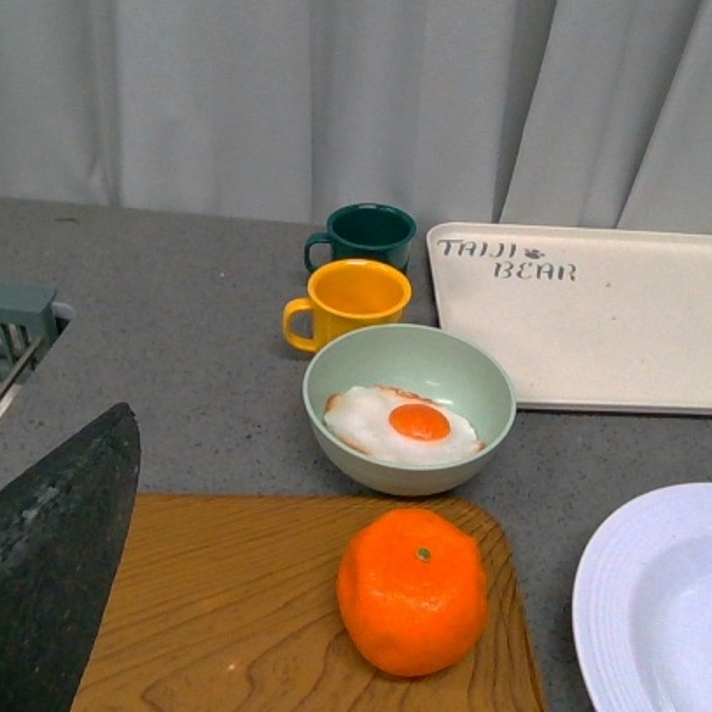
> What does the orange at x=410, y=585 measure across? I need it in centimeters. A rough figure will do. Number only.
7
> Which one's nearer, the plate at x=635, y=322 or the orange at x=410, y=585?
orange
